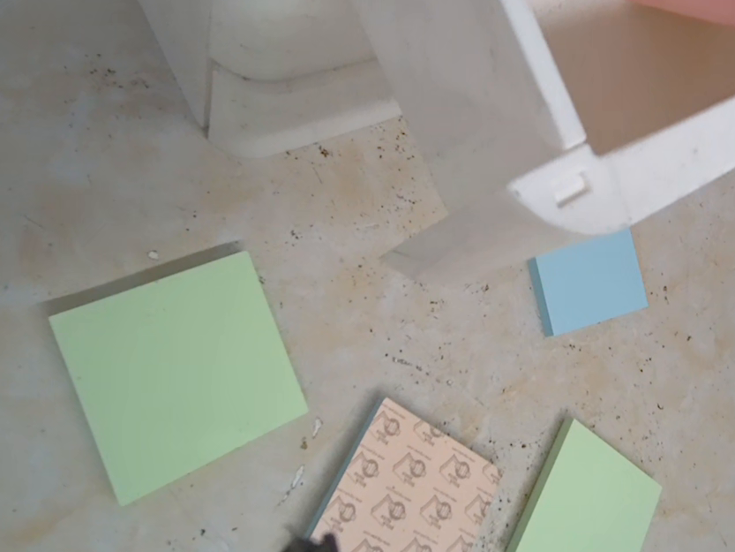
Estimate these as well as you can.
The photo places the point at (44, 512) at a depth of 0.280 metres.
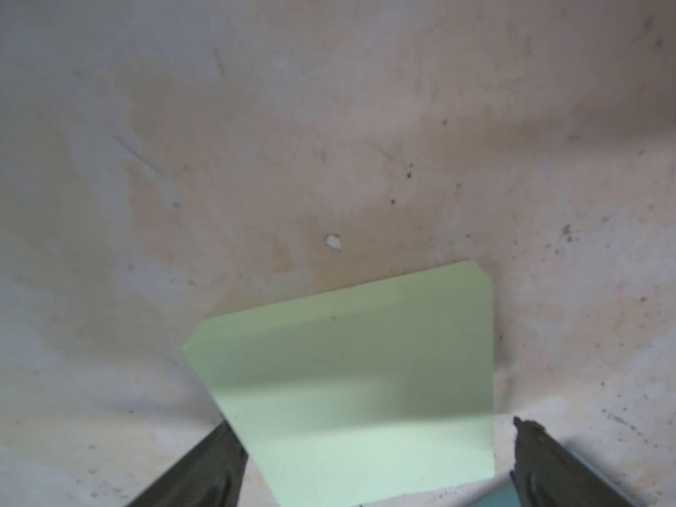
The photo places the point at (228, 110) at a depth of 0.060 metres.
